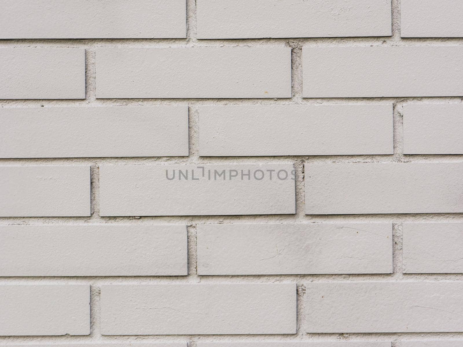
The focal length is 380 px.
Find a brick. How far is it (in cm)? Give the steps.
Location: (293, 249)
Opposite edges: (198, 249), (391, 248)
Span in pixels = sqrt((391 - 198)^2 + (249 - 248)^2) = 193 px
Physical span ≈ 24.7 cm
Distance = focal length * physical span / span in pixels = 380 * 24.7 / 193 = 48.6 cm
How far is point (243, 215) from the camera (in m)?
0.490
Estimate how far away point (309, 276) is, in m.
0.494
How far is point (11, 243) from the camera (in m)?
0.487
